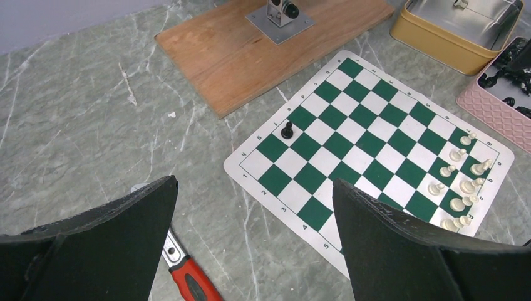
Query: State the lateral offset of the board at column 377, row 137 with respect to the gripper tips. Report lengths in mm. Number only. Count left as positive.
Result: -185
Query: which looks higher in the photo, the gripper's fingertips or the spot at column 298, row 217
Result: The gripper's fingertips
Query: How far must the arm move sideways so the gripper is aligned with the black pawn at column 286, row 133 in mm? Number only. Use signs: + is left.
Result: -38
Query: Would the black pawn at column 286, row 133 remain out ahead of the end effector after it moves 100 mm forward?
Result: Yes
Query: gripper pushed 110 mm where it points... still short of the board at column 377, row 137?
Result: Yes
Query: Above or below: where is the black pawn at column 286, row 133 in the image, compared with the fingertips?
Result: Above
